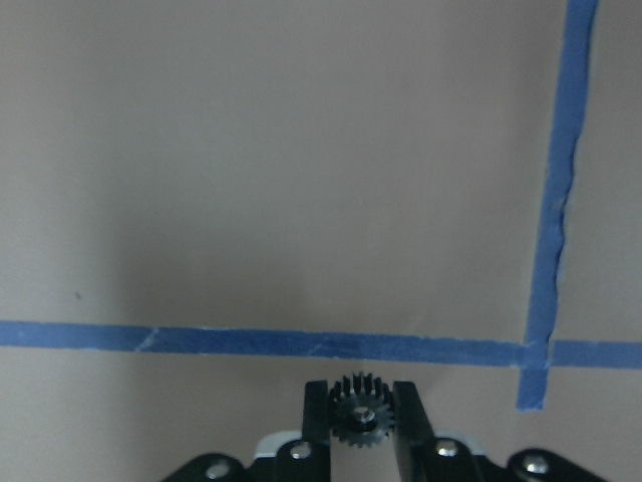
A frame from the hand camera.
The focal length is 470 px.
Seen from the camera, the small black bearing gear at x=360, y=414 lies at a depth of 14.0 centimeters.
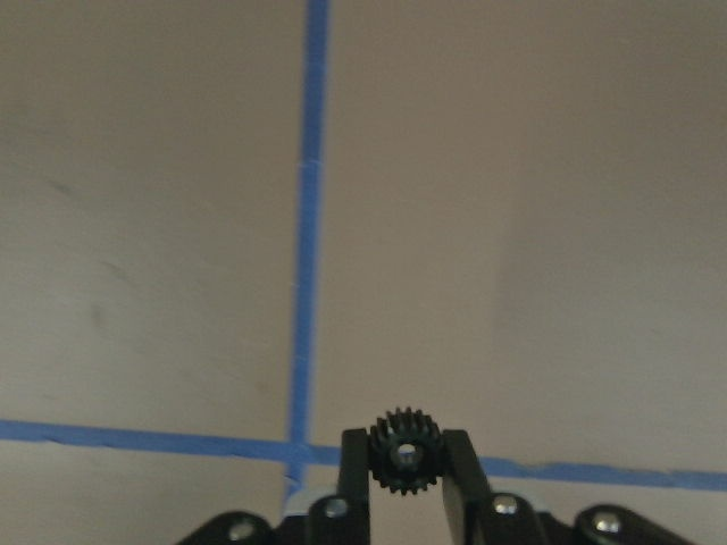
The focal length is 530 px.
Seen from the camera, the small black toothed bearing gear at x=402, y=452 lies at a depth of 14.0 centimeters.
